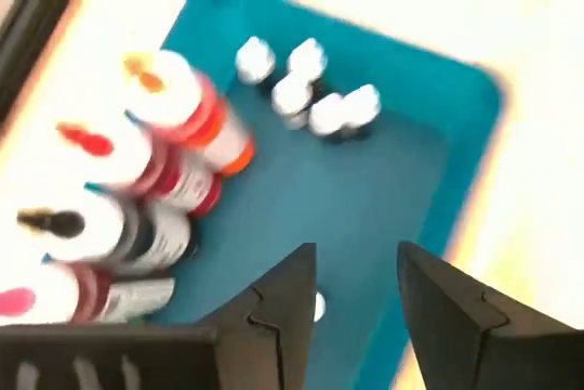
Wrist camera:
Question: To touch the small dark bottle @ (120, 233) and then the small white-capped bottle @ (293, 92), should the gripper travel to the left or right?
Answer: right

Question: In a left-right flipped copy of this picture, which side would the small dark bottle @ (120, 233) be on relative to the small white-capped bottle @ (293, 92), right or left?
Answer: right

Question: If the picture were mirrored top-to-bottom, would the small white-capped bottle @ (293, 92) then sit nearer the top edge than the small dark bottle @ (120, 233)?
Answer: no

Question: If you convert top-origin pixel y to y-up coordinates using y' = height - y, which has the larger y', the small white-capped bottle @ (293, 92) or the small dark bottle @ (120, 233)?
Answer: the small white-capped bottle

